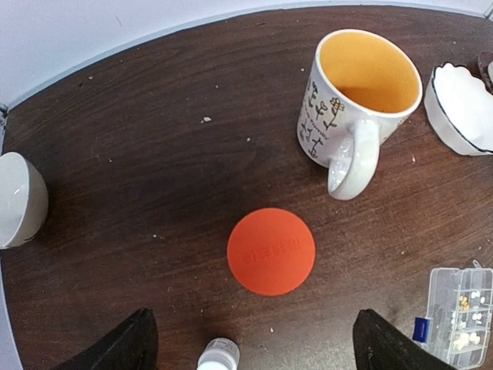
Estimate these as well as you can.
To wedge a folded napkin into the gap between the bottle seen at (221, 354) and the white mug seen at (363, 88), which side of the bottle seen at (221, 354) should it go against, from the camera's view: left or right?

right

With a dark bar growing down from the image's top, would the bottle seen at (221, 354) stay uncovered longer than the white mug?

yes

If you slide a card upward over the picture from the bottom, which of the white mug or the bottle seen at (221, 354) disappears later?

the white mug

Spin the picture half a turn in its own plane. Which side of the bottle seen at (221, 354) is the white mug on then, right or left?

left

